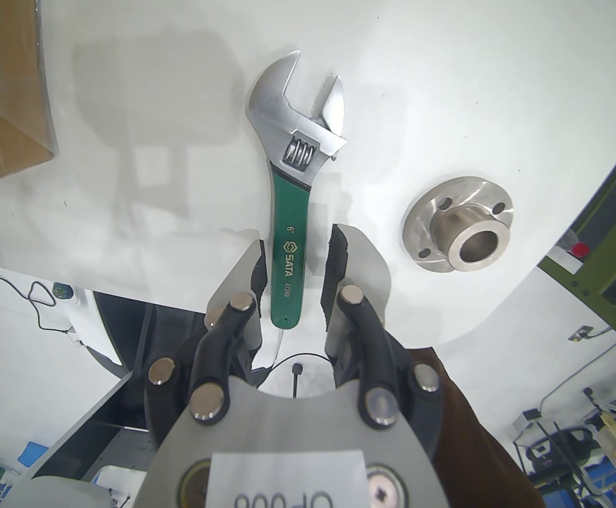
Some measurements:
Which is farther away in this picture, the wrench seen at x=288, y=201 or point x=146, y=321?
I'd go with point x=146, y=321.
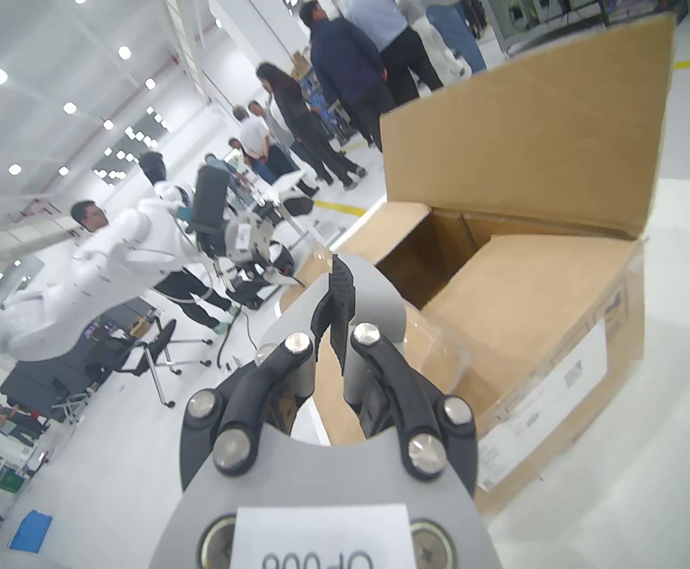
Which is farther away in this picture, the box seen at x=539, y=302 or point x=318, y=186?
I'd go with point x=318, y=186.
